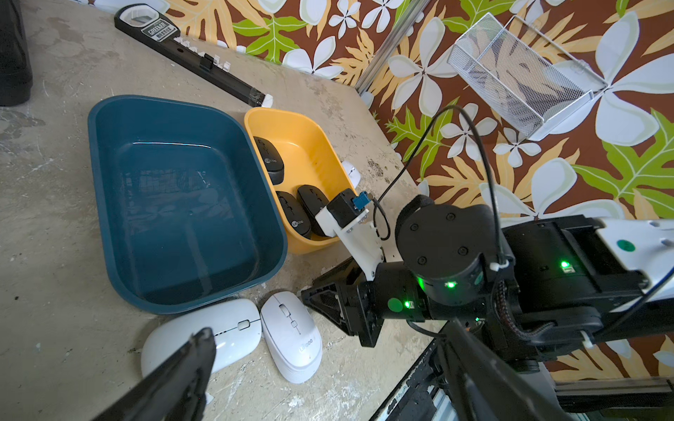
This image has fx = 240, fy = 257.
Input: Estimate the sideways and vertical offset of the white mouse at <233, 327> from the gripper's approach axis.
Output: 10.7 cm left; 13.1 cm down.
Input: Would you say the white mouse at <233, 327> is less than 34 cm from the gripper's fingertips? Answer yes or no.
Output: Yes.
